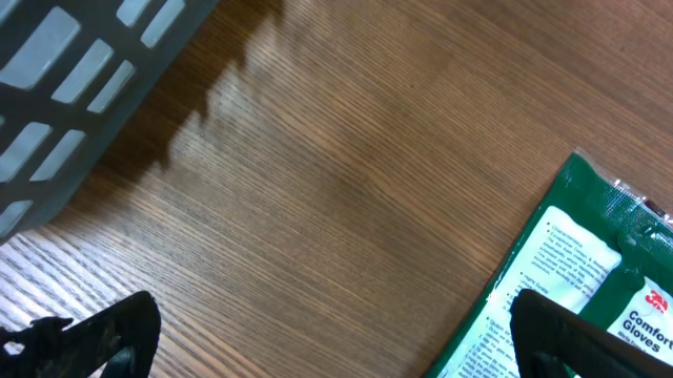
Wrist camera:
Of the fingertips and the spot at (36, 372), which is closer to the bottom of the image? the spot at (36, 372)
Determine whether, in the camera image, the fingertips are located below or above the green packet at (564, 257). below
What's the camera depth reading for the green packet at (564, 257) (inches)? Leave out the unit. 7.9
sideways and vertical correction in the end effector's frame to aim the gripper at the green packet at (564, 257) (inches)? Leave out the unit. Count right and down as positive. [5.3, 2.1]
